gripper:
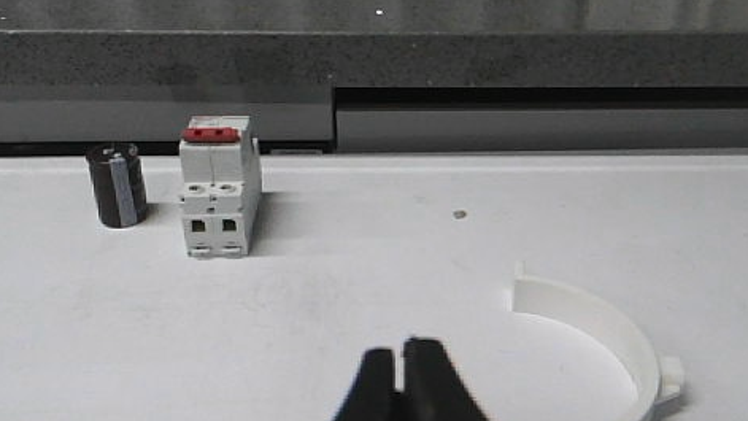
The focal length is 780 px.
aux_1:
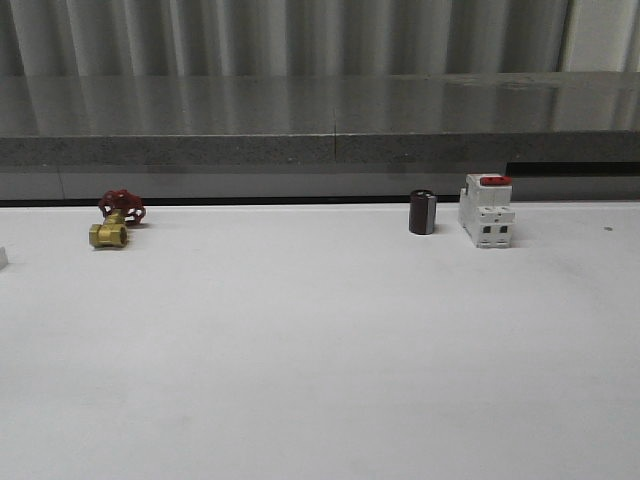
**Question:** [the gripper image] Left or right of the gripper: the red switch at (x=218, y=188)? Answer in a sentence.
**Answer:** To center on the red switch at (x=218, y=188), the arm must translate left.

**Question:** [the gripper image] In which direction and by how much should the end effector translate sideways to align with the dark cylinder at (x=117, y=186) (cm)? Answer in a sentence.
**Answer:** The left-right offset of the dark cylinder at (x=117, y=186) with respect to the end effector is 18 centimetres to the left.

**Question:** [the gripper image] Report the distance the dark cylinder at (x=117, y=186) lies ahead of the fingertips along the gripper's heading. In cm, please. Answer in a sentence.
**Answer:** Along the gripper's pointing direction, the dark cylinder at (x=117, y=186) lies ahead of the fingertips by 35 centimetres.

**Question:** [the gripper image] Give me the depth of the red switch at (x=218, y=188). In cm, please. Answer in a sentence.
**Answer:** The camera sees the red switch at (x=218, y=188) at a depth of 44 centimetres.

